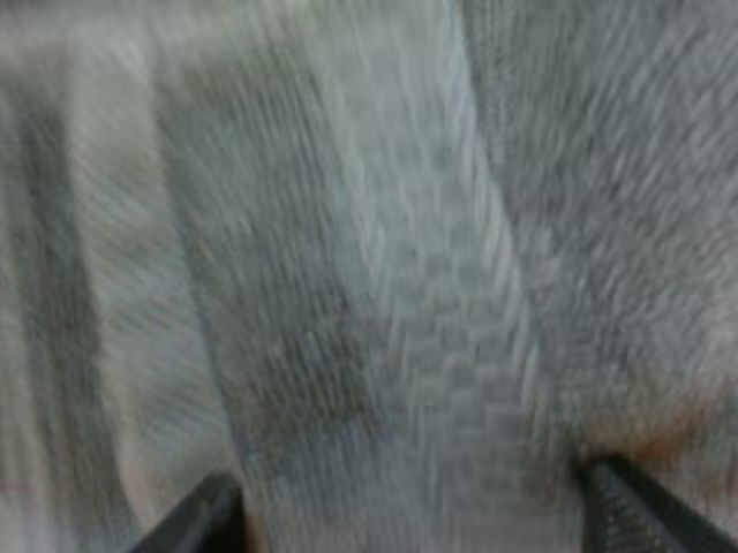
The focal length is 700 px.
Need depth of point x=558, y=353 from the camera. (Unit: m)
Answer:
0.103 metres, roughly.
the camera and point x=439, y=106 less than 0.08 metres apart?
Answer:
No
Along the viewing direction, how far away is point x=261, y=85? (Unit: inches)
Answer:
The camera is 4.1 inches from point x=261, y=85.
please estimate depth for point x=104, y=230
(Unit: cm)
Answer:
Close to 10.2 centimetres.
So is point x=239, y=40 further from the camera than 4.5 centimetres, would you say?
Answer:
Yes
